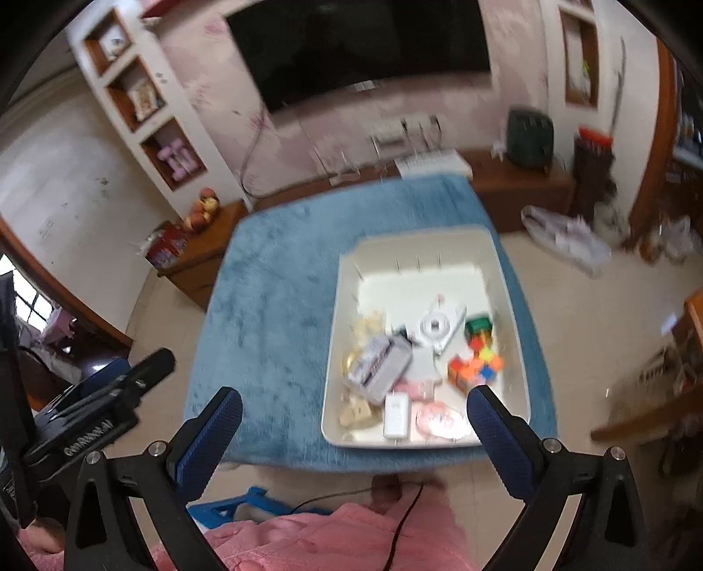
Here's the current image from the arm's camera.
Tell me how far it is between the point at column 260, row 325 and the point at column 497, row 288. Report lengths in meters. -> Straight line: 0.429 meters.
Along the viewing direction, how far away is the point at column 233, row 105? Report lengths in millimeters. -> 922 millimeters, roughly.
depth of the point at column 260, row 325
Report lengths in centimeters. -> 51.1 centimeters, roughly.
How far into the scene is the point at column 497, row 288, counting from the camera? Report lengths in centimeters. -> Approximately 35.8 centimeters.
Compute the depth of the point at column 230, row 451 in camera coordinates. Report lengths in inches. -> Around 15.1 inches.
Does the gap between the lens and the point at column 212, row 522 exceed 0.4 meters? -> Yep
